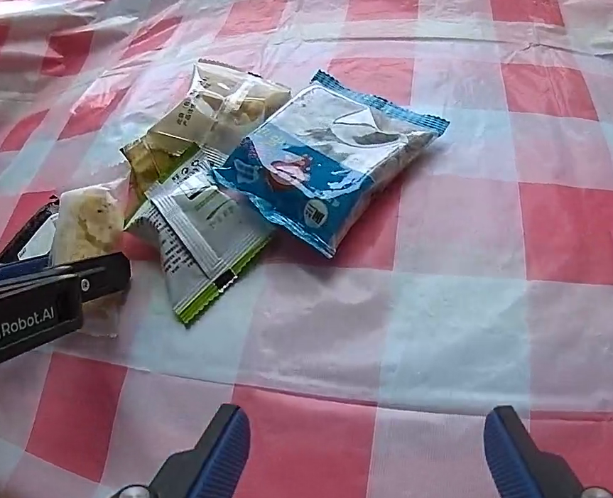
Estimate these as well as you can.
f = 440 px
[request] Which is closer to where the photo was taken from, point [481, 55] or the red-and-white checked plastic cloth near [574, 226]?
[reply] The red-and-white checked plastic cloth near [574, 226].
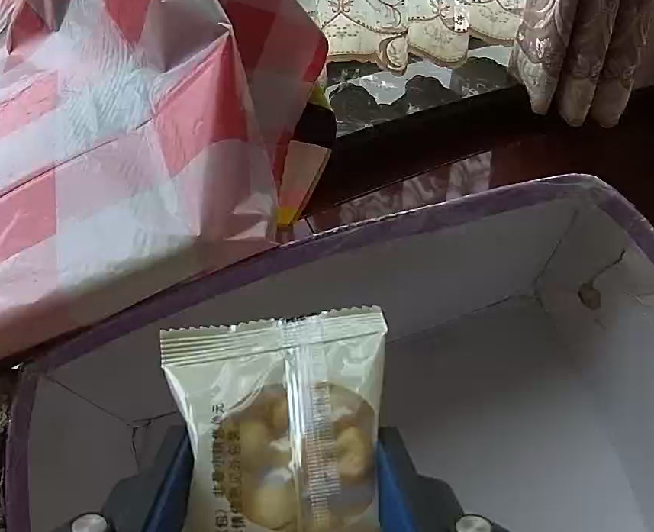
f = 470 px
[request] Which is closer to where the photo was taken from, the pale pastry packet near [277, 462] or point [53, 333]?
[reply] The pale pastry packet near [277, 462].
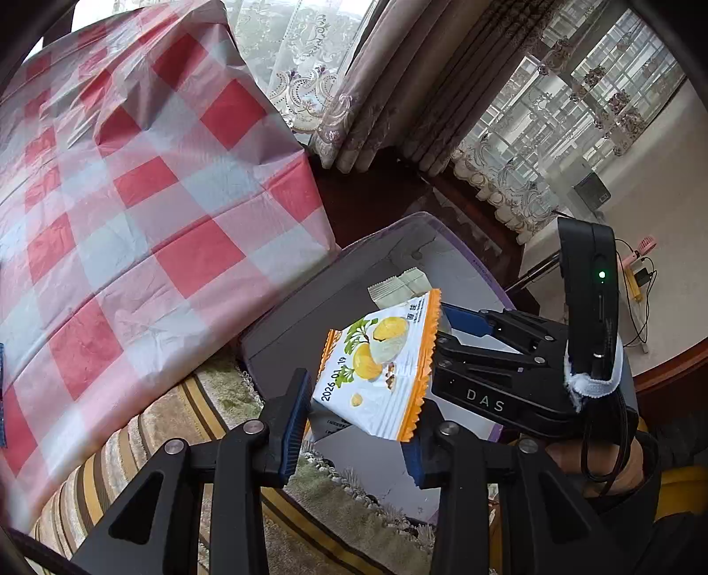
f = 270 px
[request] Which is closer to where the photo was taken from, the orange-edged snack packet near [381, 367] or point [468, 112]?
[reply] The orange-edged snack packet near [381, 367].
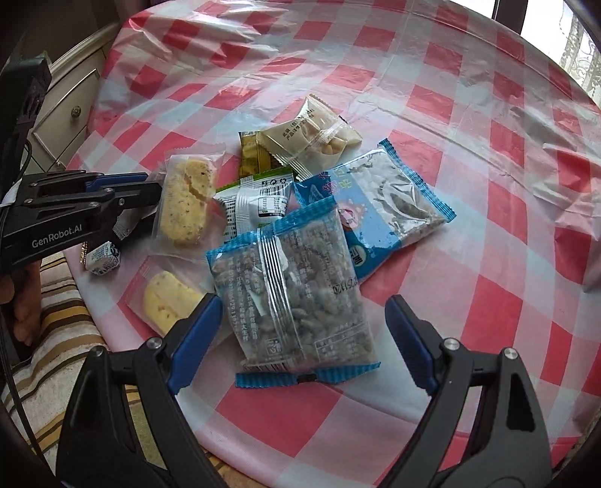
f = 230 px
[request] Which is closer to where the photo was taken from, the yellow cake near [165, 300] or the cake slice near [186, 199]?
[reply] The yellow cake.
